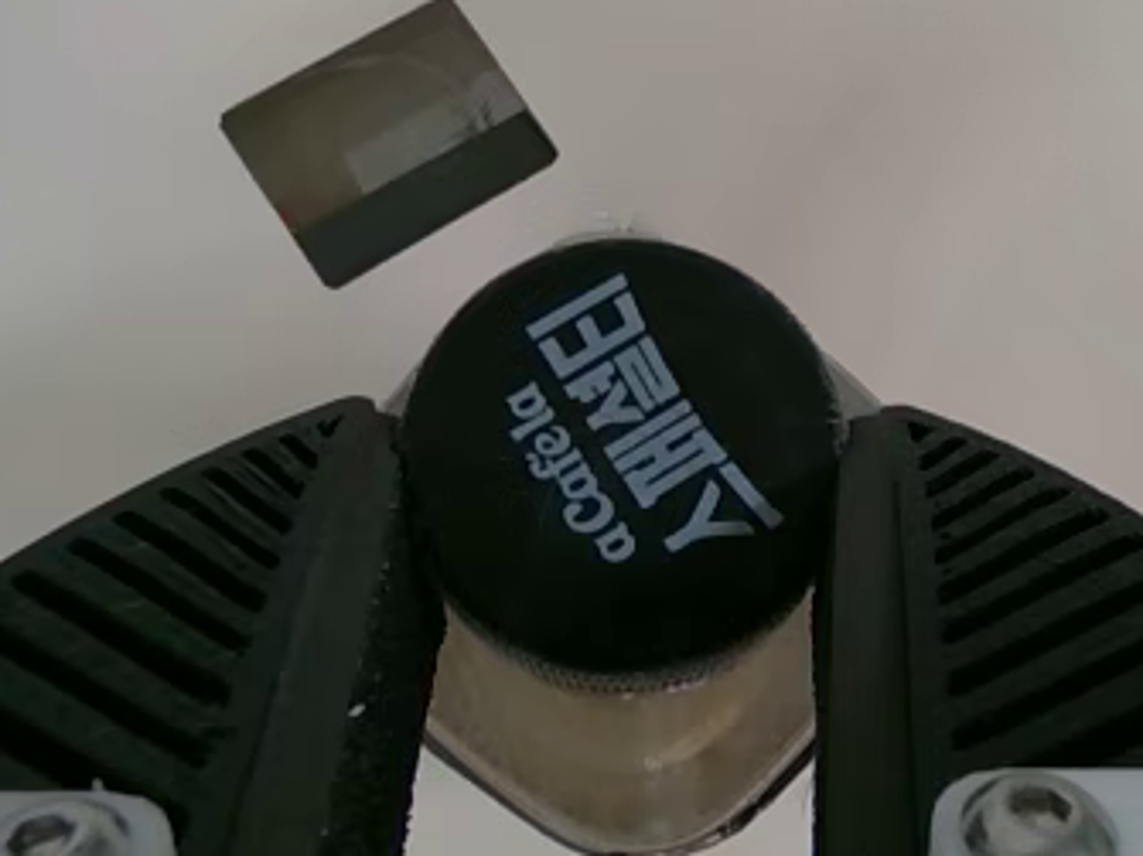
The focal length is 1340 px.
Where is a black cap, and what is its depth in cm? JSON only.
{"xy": [622, 414], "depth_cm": 11.9}
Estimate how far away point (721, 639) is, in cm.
11.4
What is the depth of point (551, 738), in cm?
13.3
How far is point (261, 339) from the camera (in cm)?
29.0
